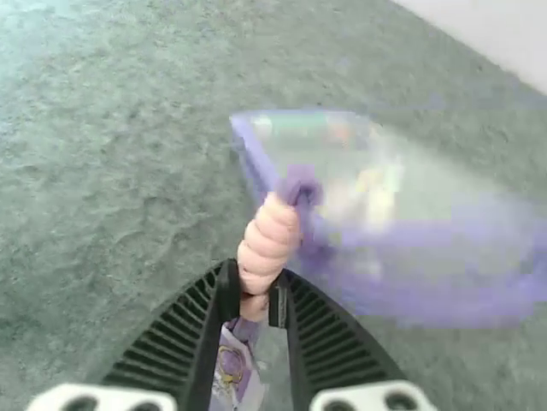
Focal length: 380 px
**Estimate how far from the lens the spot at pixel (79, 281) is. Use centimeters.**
Roughly 24.7 cm.

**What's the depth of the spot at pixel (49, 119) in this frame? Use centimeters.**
Roughly 29.7 cm.

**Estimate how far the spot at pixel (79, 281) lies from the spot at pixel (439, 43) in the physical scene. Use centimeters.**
Roughly 42.3 cm.

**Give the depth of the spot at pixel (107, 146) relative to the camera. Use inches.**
Roughly 11.6 in.

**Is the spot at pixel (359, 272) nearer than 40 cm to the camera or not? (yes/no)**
Yes.

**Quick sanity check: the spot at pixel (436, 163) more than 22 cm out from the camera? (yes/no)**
Yes.

